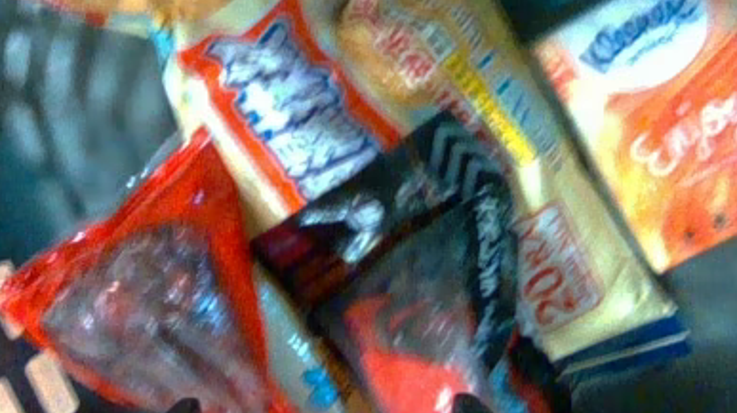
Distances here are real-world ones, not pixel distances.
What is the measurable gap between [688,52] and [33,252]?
8.66 inches

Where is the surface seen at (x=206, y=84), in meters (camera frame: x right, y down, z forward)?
(-0.041, -0.031, 0.155)

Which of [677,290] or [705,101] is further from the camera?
[677,290]

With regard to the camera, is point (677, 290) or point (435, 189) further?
point (677, 290)

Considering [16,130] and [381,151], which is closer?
[381,151]

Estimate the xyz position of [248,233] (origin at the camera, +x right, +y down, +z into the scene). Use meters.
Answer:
(-0.033, 0.007, 0.166)

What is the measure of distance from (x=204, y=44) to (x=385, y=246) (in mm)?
69

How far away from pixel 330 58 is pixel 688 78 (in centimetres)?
9.4

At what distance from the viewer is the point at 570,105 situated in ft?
0.57

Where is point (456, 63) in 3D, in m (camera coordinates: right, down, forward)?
(0.022, -0.037, 0.161)

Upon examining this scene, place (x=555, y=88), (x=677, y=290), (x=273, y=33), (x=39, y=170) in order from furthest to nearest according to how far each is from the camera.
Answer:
(x=39, y=170), (x=677, y=290), (x=555, y=88), (x=273, y=33)

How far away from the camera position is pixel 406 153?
160mm

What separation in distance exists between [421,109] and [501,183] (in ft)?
0.10

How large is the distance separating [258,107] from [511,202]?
0.07m

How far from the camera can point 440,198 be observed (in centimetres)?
16.2

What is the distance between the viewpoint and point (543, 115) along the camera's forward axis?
171 mm

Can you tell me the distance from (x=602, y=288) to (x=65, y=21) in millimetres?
194

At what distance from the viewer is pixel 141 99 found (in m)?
0.21

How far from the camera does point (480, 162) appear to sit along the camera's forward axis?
16.4cm

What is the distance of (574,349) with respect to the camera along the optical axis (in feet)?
0.63

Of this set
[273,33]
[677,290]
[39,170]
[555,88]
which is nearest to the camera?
[273,33]

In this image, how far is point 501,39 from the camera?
0.545 ft

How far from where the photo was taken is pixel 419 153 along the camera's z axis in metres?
0.16
